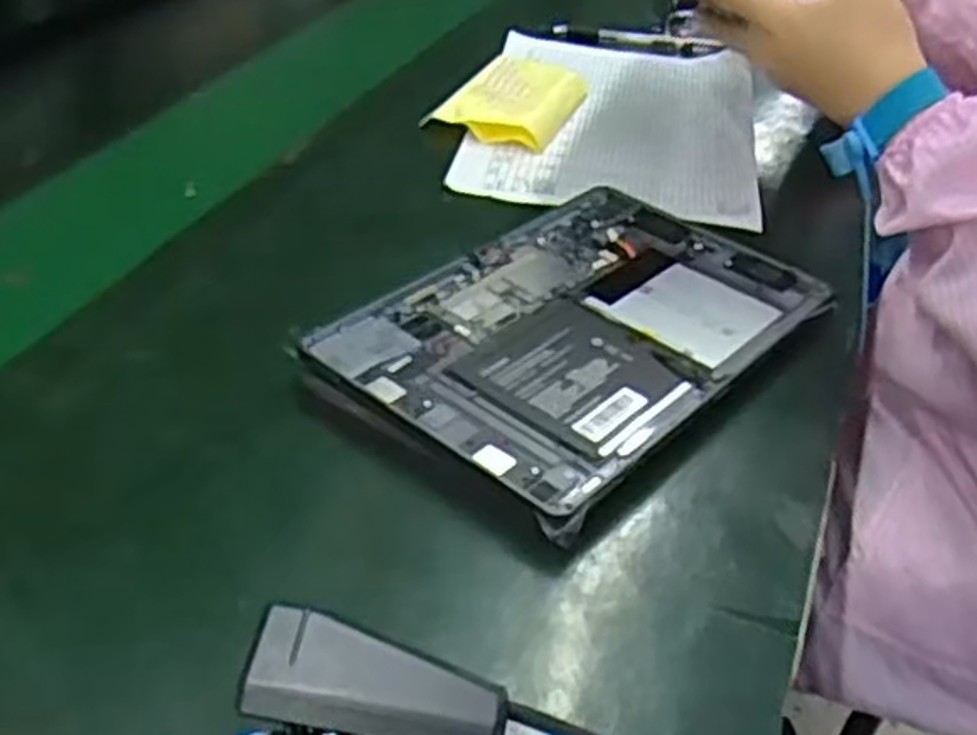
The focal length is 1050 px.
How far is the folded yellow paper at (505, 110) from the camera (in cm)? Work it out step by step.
Endpoints: (424, 122), (587, 87)
Real size ≈ 12.5 cm
Size in pixels = √((587 - 424)² + (122 - 87)²) = 167 px
Distance from the camera = focal length · real size / size in pixels = 1050 · 12.5 / 167 = 78.6 cm
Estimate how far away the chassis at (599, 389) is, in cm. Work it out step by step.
Endpoints: (299, 349), (833, 293)
Real size ≈ 28.2 cm
Size in pixels = √((833 - 299)² + (349 - 293)²) = 537 px
Distance from the camera = focal length · real size / size in pixels = 1050 · 28.2 / 537 = 55.1 cm
